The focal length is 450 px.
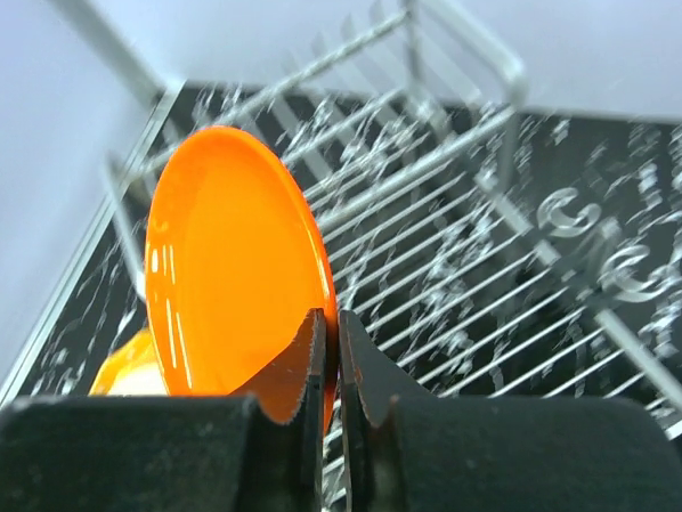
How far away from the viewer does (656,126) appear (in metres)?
0.520

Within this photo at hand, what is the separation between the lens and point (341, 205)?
1.896 ft

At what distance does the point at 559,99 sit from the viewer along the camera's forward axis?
0.543 meters

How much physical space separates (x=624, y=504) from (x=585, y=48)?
555 mm

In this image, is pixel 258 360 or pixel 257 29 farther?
pixel 257 29

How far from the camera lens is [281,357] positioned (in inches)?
3.93

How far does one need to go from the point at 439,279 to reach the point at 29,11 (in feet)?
2.077

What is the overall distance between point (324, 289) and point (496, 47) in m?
0.251

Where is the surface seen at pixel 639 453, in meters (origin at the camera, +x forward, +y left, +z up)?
(0.031, -0.021, -0.014)

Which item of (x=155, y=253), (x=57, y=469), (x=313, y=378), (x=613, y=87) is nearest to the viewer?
(x=57, y=469)

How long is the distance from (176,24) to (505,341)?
1.981 ft

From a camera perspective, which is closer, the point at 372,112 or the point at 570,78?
the point at 570,78

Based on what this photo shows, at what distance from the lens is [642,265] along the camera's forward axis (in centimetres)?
46.1

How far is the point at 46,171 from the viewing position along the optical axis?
25.54 inches

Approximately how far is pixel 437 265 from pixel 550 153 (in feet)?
0.644

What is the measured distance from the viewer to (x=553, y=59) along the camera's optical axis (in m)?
0.496

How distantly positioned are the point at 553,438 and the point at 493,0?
0.522 m

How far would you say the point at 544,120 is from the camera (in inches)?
22.00

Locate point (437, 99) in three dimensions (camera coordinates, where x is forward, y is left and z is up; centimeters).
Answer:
(60.5, -13.0, 21.1)

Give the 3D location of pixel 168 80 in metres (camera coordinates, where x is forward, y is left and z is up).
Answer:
(0.761, 0.296, 0.300)

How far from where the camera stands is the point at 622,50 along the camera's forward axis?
0.461 m

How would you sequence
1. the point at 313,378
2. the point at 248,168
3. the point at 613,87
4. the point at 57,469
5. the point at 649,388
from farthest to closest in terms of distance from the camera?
the point at 613,87 → the point at 649,388 → the point at 248,168 → the point at 313,378 → the point at 57,469

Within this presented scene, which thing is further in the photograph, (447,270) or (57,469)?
(447,270)
